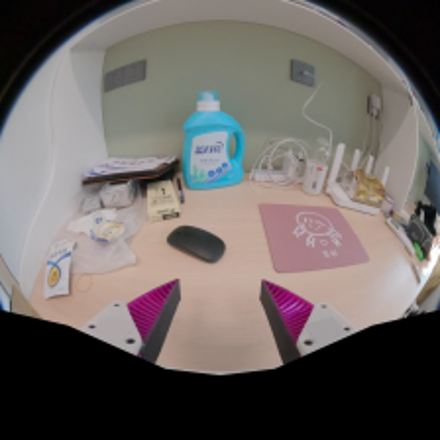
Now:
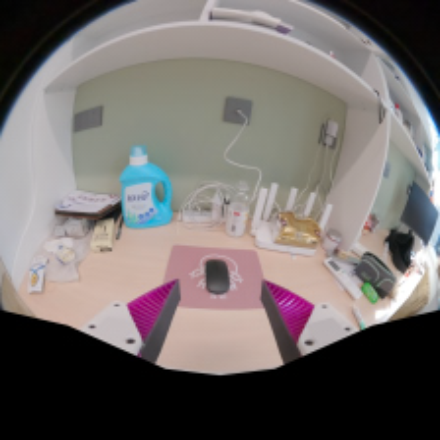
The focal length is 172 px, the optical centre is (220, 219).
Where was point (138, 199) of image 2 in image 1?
[210, 151]
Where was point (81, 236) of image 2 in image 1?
[126, 205]
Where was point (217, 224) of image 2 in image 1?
[293, 183]
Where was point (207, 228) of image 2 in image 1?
[283, 188]
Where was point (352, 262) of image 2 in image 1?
[403, 224]
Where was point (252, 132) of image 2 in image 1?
[317, 94]
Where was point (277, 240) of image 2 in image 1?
[355, 198]
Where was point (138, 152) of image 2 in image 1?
[208, 97]
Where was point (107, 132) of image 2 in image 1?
[153, 85]
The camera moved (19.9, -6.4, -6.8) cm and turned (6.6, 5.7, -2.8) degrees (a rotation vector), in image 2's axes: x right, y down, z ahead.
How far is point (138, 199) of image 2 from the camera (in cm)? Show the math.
In image 1: (210, 151)
Lens distortion: too large to triangulate
Estimated depth ≈ 50.2 cm
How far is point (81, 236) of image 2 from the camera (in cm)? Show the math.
In image 1: (126, 205)
Lens distortion: too large to triangulate
Estimated depth ≈ 44.4 cm
